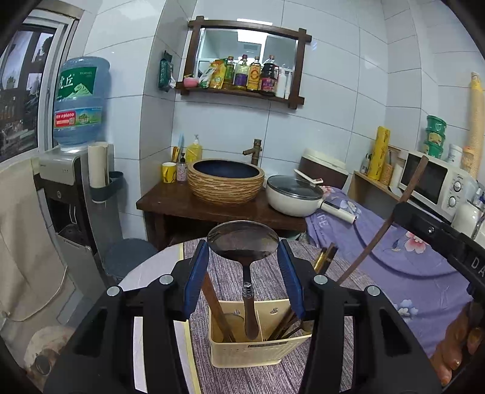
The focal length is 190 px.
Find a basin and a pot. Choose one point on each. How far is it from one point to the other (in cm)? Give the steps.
Basin: pixel (218, 181), depth: about 77.1 cm
Pot: pixel (292, 196), depth: about 78.3 cm
Offset in the image plane: about 32.0 cm
Depth offset = 78.3 - 77.1 = 1.2 cm
Distance = sqrt(offset in the image plane^2 + depth offset^2) = sqrt(32.0^2 + 1.2^2) = 32.0 cm
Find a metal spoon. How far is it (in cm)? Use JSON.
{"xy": [245, 242], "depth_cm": 11.5}
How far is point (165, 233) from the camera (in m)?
0.868
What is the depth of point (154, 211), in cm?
79.1
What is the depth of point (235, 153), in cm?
116.4
